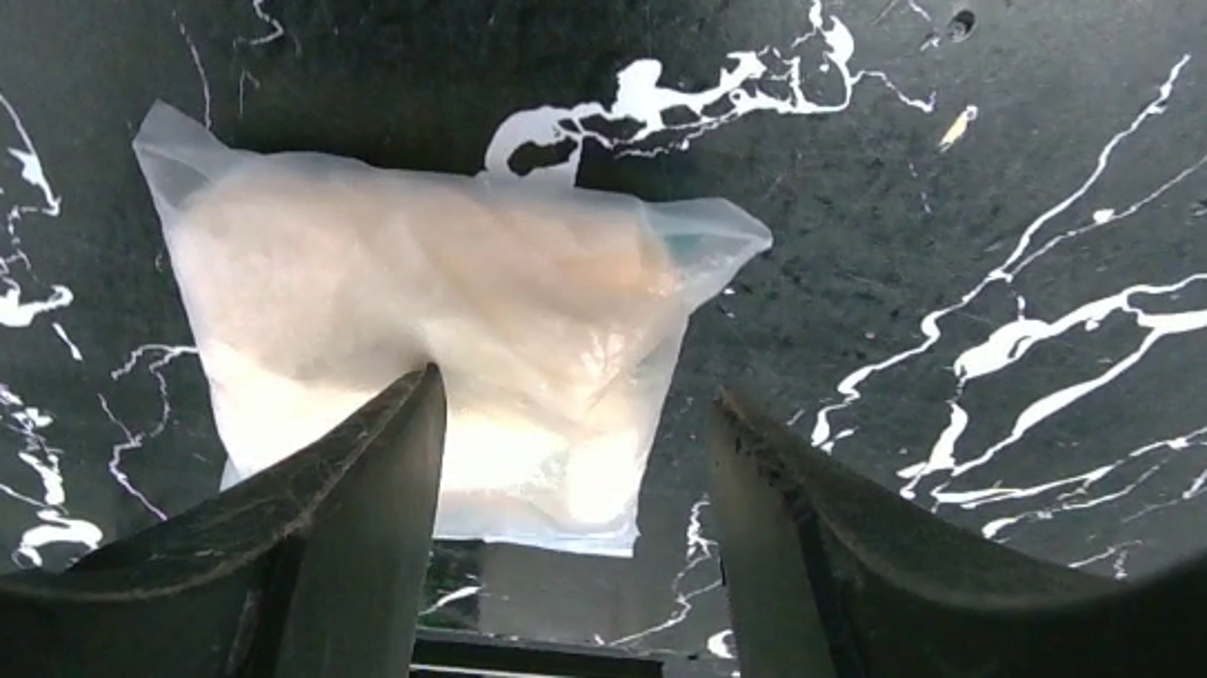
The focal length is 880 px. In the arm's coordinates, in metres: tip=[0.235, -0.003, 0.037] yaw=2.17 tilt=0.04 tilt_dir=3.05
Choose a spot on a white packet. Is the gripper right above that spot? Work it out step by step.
White packet: pixel (334, 274)
Where the gripper would land: (570, 366)
Error right in the picture ≈ -0.037 m
Error up in the picture ≈ 0.020 m
Picture right, in the arm's axes = (cos(yaw), sin(yaw)) = (cos(2.17), sin(2.17)) = (-0.564, 0.826)
Picture up, in the arm's axes = (-sin(yaw), cos(yaw)) = (-0.826, -0.564)
Move = error right × picture right + error up × picture up = -0.037 × (-0.564, 0.826) + 0.020 × (-0.826, -0.564) = (0.004, -0.042) m
New position = tip + move = (0.235, -0.003) + (0.004, -0.042) = (0.239, -0.045) m
Length of the move = √(0.004² + (-0.042)²) = 0.042 m
Lined up (within 0.02 m)? 0.042 ≥ 0.02, so no
